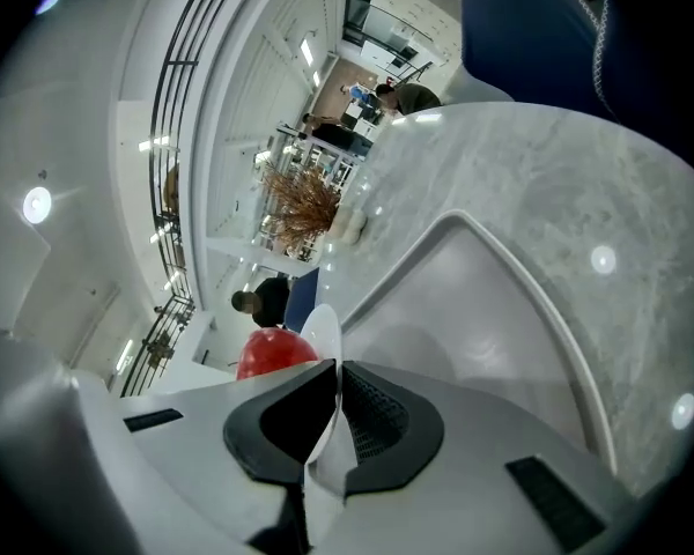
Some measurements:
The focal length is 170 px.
Of the spot at column 323, row 271 and the spot at column 256, row 302, the camera is farther from the spot at column 256, row 302.
The spot at column 302, row 269 lies at roughly 301.6 cm from the camera.
From the lens, the spot at column 425, row 165 is about 25.8 cm away.
distance from the spot at column 425, row 165 to the spot at column 445, row 260 is roughly 20.5 cm
The z-distance from the camera to the spot at column 445, row 260 is 15.9 cm.
The depth of the spot at column 361, row 227 is 42.3 cm.
The distance between the lens and the spot at column 338, row 303 is 42.9 cm.
Measured in 3D, the distance from the spot at column 256, row 302 to the spot at column 302, row 269 is 172.3 cm.
